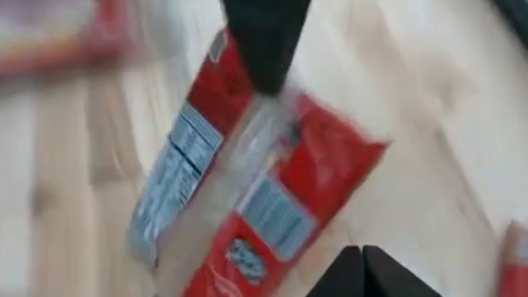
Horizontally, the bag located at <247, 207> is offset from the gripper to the left.
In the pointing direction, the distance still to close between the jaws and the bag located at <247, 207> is 8 cm.
